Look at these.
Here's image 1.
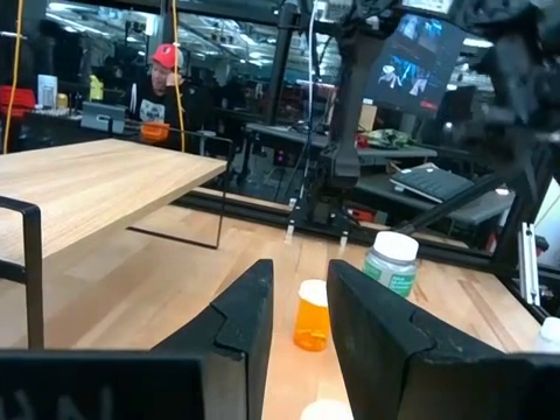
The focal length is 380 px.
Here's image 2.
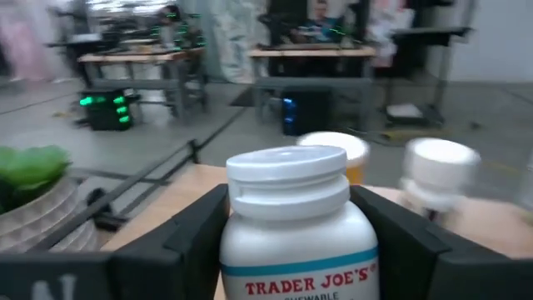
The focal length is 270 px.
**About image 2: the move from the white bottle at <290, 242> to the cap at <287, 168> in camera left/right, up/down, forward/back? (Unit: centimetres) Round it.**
0 cm to the left, 2 cm up and 0 cm forward

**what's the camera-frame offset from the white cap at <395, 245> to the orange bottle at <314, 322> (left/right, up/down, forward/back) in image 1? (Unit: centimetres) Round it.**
11 cm to the left, 8 cm down and 7 cm back

